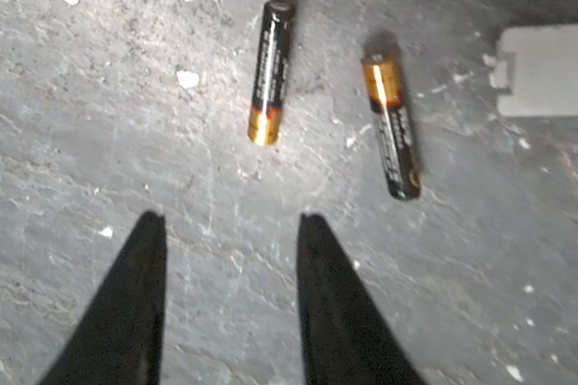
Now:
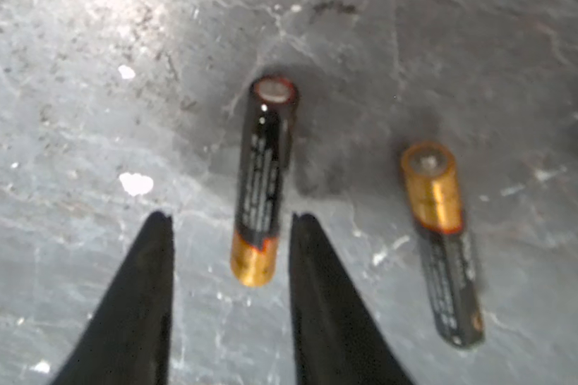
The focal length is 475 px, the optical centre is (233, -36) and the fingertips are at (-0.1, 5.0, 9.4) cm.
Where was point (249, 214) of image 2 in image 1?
[261, 89]
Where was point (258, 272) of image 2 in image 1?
[266, 134]
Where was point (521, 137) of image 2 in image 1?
[441, 49]
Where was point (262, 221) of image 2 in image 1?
[269, 93]
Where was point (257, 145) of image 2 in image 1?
[267, 38]
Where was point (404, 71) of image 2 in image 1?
[363, 0]
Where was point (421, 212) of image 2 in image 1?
[372, 91]
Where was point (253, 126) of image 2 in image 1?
[266, 28]
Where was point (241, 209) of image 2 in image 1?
[256, 87]
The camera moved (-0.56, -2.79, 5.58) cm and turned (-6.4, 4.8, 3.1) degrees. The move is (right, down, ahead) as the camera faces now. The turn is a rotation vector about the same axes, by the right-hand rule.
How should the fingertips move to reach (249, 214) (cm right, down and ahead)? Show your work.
Same point in image 1: (261, 89)
Lens distortion: small
Without the rotation = (261, 89) rotated by (6.4, -4.8, -3.1) degrees = (226, 33)
Shift in y = 33 − 214 = -181 px
Pixels from centre = 33 − (-36) = 69 px
Depth = (focal length × move down − pixels from centre × move ahead) / shift = (475 × (-2.79) − 69 × 5.58) / (-181) = (-1325.25 − 385.02) / (-181) = -1710.27 / (-181) = 9.4 cm
Right of the camera ≈ 0.3 cm
Down from the camera ≈ 4.7 cm
From the fingertips = (right, down, depth) − fingertips = (0.3, 4.7, 9.4) − (-0.1, 5.0, 9.4) = (0.4, -0.3, 0.0) cm
Would the fingertips close on that exact spot? yes
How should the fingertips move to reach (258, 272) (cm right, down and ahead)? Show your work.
Same point in image 1: (266, 134)
Lens distortion: small
Without the rotation = (266, 134) rotated by (6.4, -4.8, -3.1) degrees = (233, 75)
Shift in y = 75 − 272 = -197 px
Pixels from centre = 75 − (-36) = 111 px
Depth = (focal length × move down − pixels from centre × move ahead) / shift = (475 × (-2.79) − 111 × 5.58) / (-197) = (-1325.25 − 619.38) / (-197) = -1944.63 / (-197) = 9.9 cm
Right of the camera ≈ 0.6 cm
Down from the camera ≈ 6.0 cm
From the fingertips = (right, down, depth) − fingertips = (0.6, 6.0, 9.9) − (-0.1, 5.0, 9.4) = (0.7, 1.0, 0.5) cm
Would the fingertips close on that exact spot? maybe
